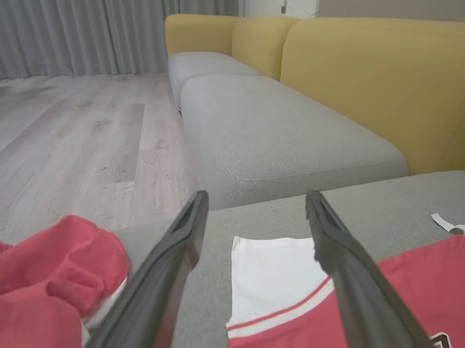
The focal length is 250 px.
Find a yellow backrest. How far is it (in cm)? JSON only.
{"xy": [434, 82], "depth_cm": 65.2}
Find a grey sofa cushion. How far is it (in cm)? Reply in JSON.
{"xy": [278, 148], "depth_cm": 64.7}
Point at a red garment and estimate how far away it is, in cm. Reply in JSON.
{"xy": [17, 292], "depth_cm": 21.9}
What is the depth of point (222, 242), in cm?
34.2
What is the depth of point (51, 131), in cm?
152.1
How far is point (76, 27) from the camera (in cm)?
268.7
